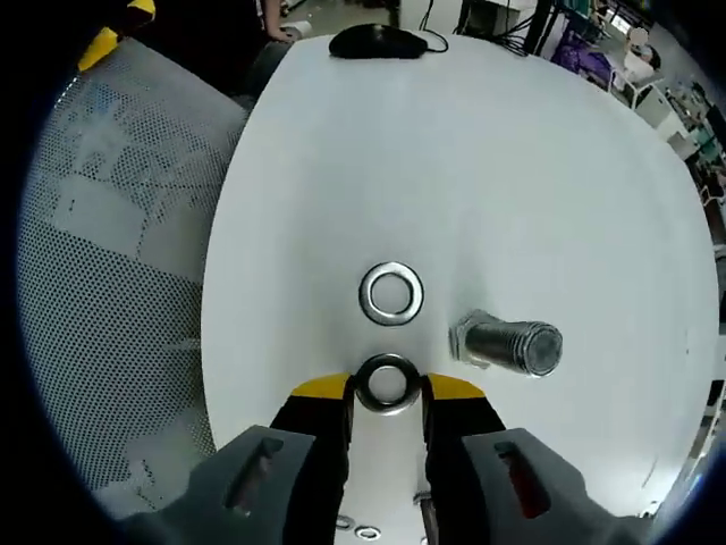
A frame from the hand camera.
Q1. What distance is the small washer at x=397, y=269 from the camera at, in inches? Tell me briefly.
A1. The depth of the small washer at x=397, y=269 is 5.4 in.

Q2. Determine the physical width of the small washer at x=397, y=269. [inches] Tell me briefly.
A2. Width-wise, the small washer at x=397, y=269 comes in at 1.4 in.

